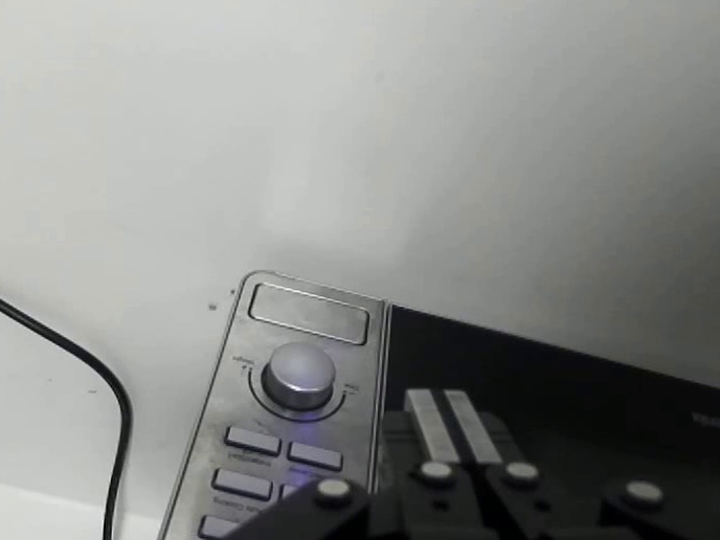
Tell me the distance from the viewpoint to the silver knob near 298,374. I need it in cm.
Estimated at 31.6 centimetres.
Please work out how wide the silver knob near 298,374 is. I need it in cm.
That'd be about 3.2 centimetres.
